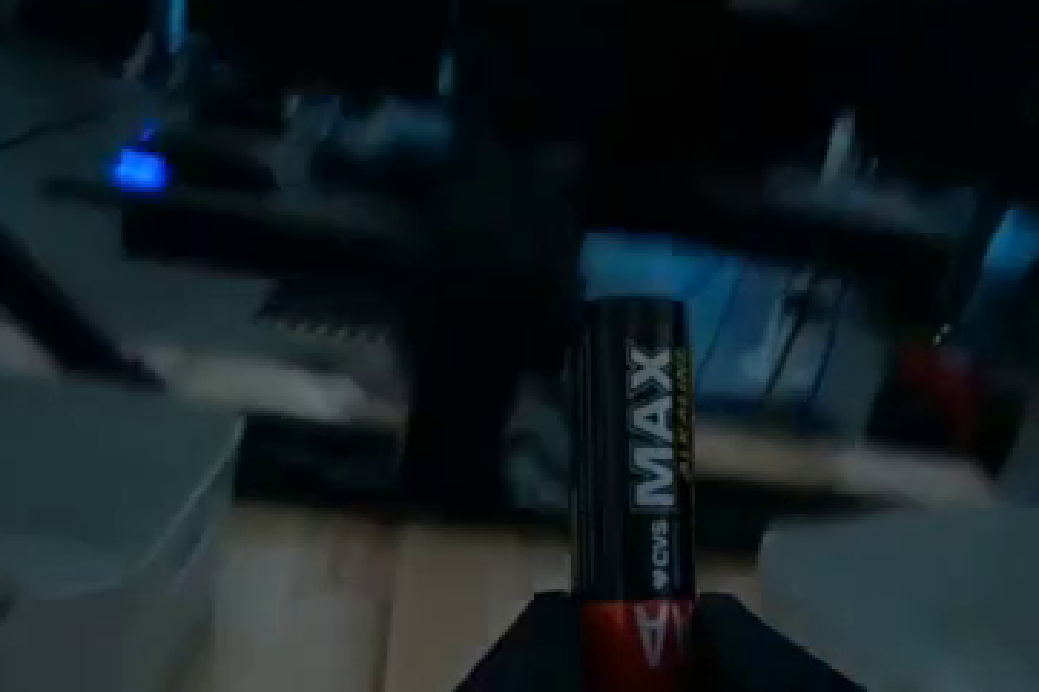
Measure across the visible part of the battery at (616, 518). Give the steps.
Actual span ≈ 1.3 cm
Edges: (572, 518), (693, 518)
Span in pixels = 693 - 572 = 121 px
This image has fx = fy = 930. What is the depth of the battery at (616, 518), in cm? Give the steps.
Depth = focal length · actual span / span in pixels = 930 · 1.3 / 121 = 10.0 cm
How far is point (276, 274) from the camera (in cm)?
77.6
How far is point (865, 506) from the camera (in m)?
0.604
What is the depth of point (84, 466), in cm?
38.6
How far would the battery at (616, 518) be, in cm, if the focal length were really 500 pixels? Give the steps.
Depth = focal length · actual span / span in pixels = 500 · 1.3 / 121 = 5.4 cm
